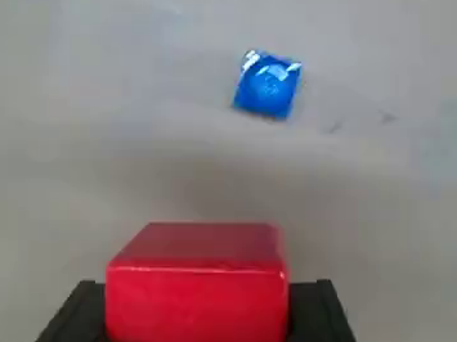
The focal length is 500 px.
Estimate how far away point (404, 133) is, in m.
0.311
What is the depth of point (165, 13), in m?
0.304
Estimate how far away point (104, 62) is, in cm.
30.7
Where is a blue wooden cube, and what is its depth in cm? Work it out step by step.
Location: (267, 86)
Opposite edges: (260, 113), (274, 55)
Apparent span = sqrt((274 - 260)^2 + (113 - 55)^2) = 60 px
True span: about 3.2 cm
Depth = focal length * true span / apparent span = 500 * 3.2 / 60 = 26.7 cm
